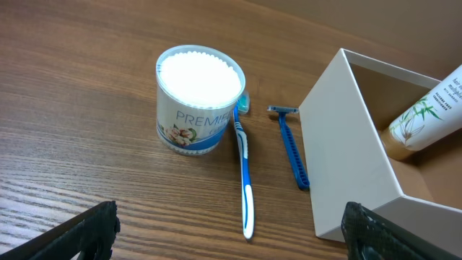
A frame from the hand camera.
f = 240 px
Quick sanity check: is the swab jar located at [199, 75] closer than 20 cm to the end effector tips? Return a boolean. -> True
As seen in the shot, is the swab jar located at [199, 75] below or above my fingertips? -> Above
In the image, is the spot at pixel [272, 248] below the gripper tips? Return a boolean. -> True
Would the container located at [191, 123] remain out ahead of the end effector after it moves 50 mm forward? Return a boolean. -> True
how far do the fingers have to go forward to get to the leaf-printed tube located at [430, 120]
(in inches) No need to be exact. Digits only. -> 7
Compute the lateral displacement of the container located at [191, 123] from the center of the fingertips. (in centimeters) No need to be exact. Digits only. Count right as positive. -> -3
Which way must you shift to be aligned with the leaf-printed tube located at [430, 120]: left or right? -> right
